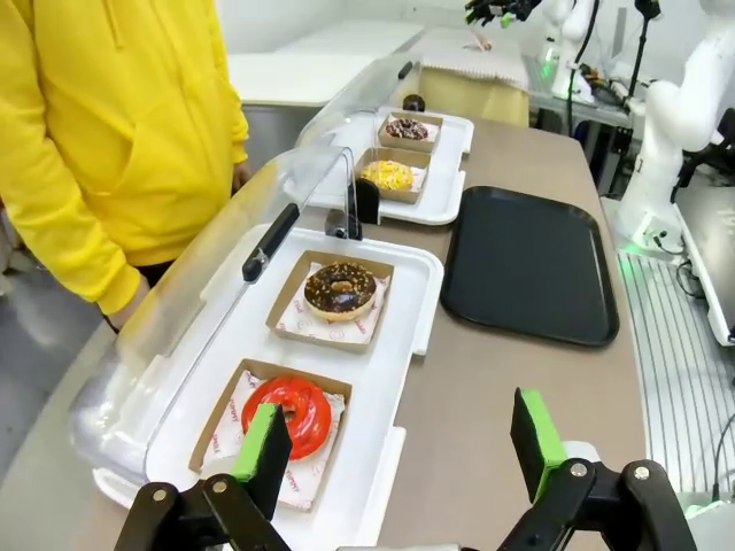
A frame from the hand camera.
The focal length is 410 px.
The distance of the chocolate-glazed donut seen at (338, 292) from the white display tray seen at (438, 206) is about 11 inches.
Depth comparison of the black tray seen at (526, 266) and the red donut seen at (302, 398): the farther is the black tray.
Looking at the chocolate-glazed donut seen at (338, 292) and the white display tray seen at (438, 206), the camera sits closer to the chocolate-glazed donut.
